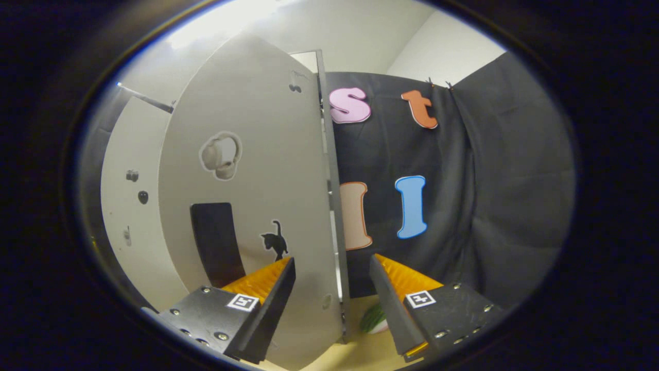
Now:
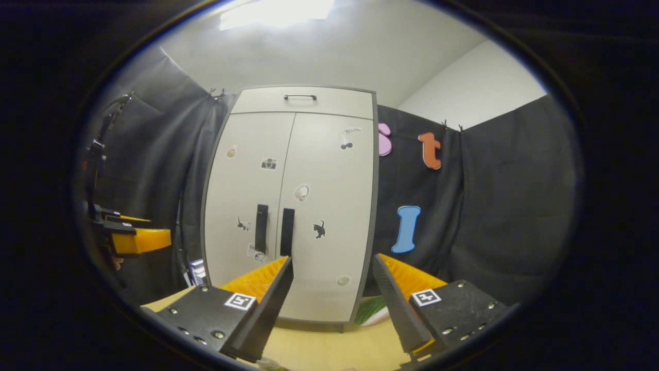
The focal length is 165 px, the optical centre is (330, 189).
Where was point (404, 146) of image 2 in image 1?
[386, 107]
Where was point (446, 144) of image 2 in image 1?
[437, 101]
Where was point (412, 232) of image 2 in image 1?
[419, 209]
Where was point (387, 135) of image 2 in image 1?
[362, 98]
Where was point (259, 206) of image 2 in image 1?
[195, 207]
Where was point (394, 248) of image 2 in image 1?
[401, 233]
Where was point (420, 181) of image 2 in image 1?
[417, 145]
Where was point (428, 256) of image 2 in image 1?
[445, 236]
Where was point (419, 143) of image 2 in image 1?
[405, 102]
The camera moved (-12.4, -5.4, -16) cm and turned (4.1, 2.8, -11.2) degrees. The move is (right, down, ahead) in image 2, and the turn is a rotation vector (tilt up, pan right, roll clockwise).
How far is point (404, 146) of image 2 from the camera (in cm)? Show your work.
In image 1: (386, 107)
Lens distortion: too large to triangulate
Depth by eye: about 87.6 cm
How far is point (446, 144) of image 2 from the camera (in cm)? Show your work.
In image 1: (437, 101)
Lens distortion: too large to triangulate
Depth by eye: about 91.1 cm
